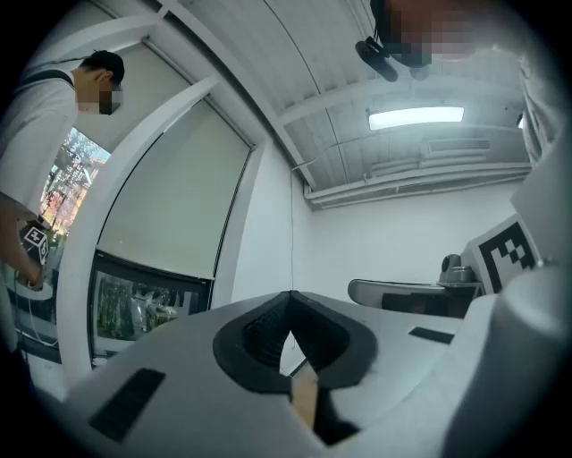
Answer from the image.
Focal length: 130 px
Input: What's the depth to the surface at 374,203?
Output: ~2.02 m
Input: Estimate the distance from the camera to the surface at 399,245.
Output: ~1.59 m
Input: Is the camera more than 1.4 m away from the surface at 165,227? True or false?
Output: False
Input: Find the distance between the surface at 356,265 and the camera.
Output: ~1.80 m
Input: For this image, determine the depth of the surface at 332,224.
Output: ~2.24 m
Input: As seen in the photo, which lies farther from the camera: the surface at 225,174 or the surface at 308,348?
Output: The surface at 225,174
